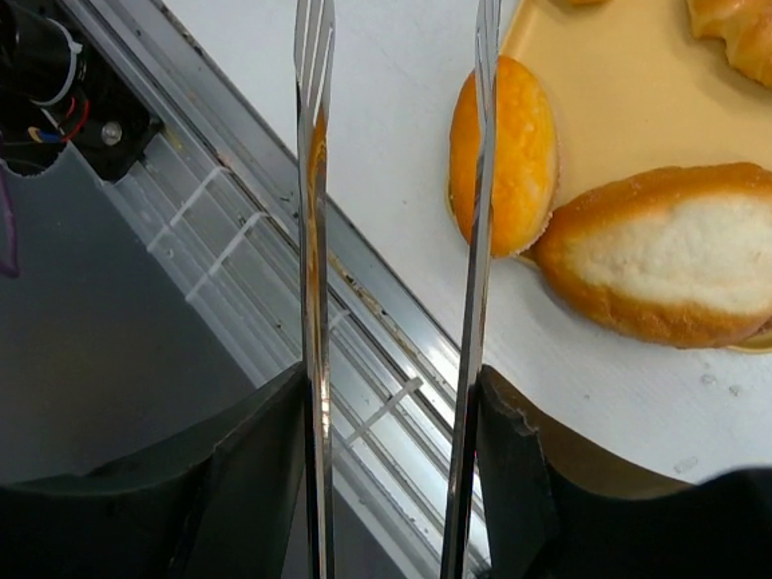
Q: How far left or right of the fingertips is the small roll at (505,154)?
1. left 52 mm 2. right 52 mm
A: 2. right 52 mm
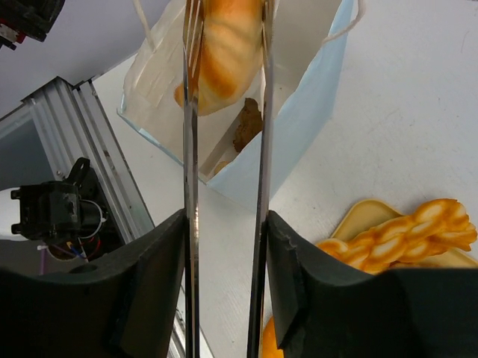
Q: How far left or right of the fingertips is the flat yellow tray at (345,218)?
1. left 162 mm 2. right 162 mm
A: 2. right 162 mm
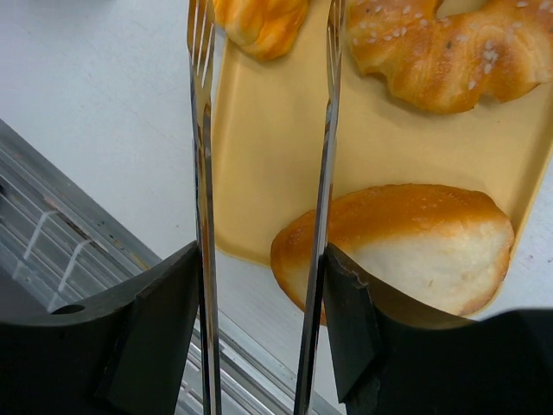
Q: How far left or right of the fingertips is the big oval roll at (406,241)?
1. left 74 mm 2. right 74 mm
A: 2. right 74 mm
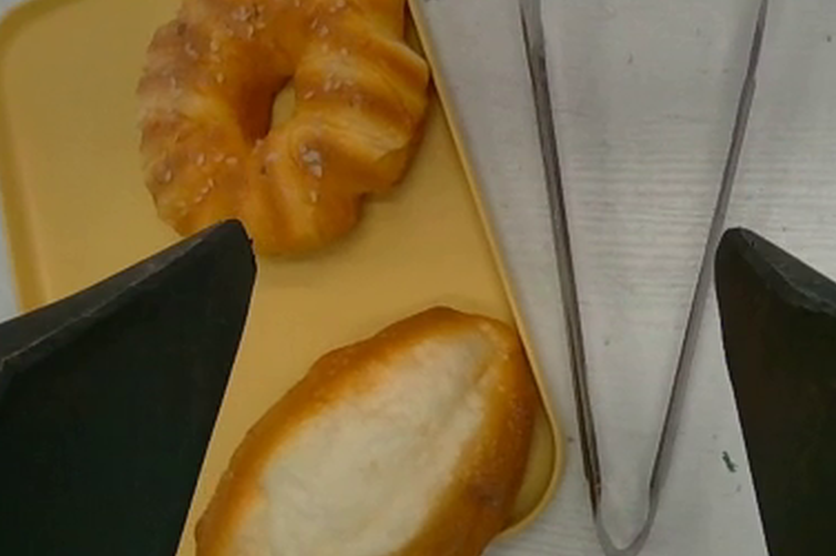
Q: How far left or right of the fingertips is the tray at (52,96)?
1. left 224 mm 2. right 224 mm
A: 1. left 224 mm
